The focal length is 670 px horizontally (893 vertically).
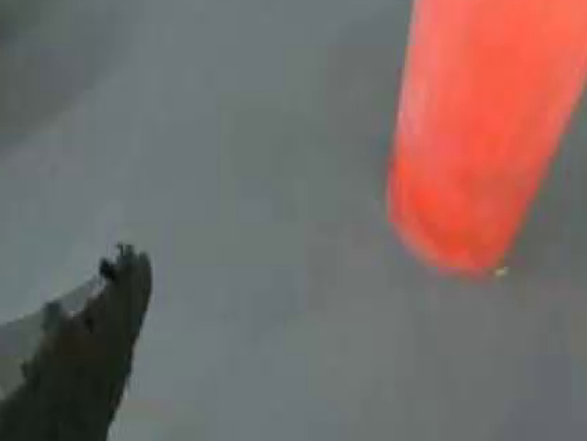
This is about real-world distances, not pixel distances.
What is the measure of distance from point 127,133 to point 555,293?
17.1 centimetres

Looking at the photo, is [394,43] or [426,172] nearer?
[426,172]

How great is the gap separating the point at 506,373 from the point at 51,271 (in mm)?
157

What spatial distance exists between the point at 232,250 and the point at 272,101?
62 millimetres

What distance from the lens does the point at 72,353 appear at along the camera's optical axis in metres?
0.104

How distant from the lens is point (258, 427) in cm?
21.1

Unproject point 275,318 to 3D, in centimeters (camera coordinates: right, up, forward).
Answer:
(-0.5, -2.5, 23.2)

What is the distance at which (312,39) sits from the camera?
307mm

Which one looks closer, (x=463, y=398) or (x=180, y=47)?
(x=463, y=398)

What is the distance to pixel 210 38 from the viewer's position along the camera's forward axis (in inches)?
11.78

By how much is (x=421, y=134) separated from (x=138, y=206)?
103 mm

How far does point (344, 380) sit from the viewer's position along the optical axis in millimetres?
222

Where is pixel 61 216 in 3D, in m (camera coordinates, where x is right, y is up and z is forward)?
(-0.079, 0.001, 0.244)

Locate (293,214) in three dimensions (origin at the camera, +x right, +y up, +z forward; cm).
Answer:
(0.1, 0.1, 25.5)

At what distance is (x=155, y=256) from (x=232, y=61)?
0.084 meters

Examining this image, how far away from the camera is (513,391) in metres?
0.226

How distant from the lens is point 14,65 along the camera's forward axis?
0.913ft

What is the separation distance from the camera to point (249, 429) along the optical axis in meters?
0.211

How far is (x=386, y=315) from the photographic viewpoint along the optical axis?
0.776ft

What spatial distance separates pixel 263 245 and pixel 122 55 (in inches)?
3.61
